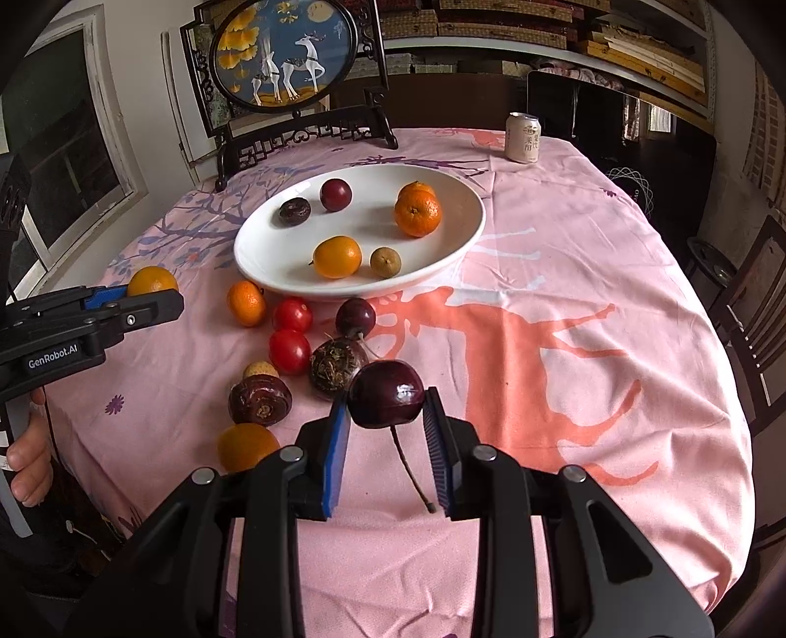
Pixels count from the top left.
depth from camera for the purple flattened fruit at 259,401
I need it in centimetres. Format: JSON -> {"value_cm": 15.6}
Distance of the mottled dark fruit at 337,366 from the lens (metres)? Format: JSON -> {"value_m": 0.178}
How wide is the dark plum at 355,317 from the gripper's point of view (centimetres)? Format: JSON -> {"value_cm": 2.8}
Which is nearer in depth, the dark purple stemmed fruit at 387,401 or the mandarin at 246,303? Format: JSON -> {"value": "dark purple stemmed fruit"}
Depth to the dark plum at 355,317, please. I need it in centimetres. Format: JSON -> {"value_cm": 20.1}
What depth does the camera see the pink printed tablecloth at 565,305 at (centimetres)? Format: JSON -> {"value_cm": 21.6}
